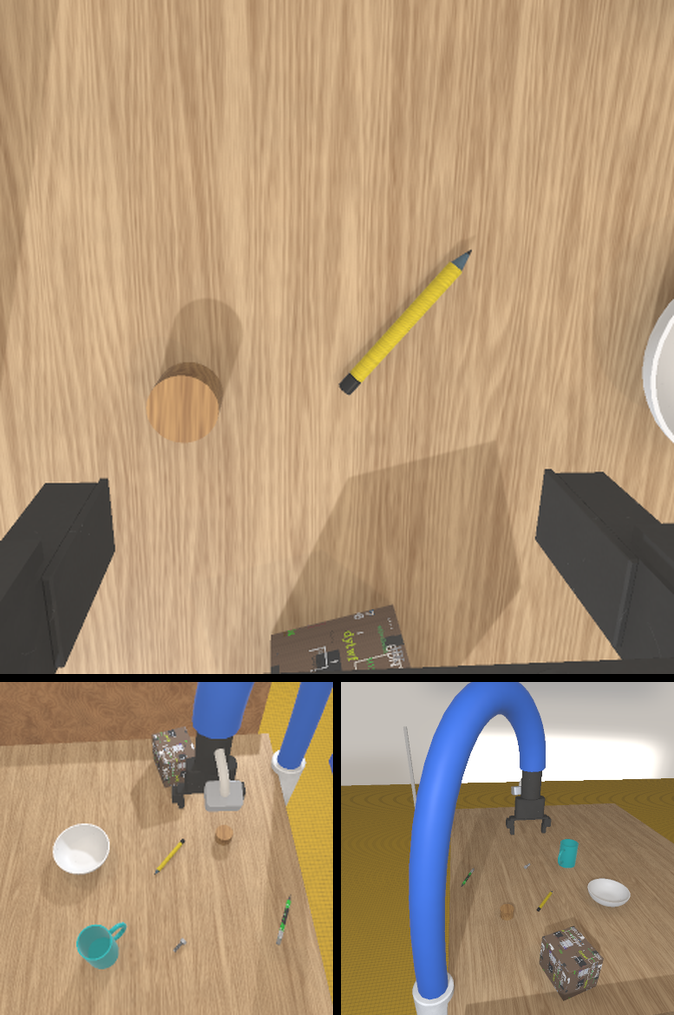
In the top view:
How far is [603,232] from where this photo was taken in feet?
1.165

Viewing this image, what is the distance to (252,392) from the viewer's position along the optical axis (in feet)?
1.169

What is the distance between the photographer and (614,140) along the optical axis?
34.2cm

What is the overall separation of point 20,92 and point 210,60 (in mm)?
108

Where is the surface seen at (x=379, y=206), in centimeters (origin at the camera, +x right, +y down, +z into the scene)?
(2.5, -7.9, 33.6)

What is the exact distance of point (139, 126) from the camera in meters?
0.310

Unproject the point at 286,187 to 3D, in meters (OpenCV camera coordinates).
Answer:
(-0.031, -0.089, 0.327)

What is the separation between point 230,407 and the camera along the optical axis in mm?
358

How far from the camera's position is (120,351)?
1.118 ft

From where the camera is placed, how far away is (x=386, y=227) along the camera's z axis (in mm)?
340

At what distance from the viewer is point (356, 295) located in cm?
34.8

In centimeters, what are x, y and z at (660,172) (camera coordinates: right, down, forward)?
(19.6, -10.1, 35.0)

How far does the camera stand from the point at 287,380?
0.357 metres
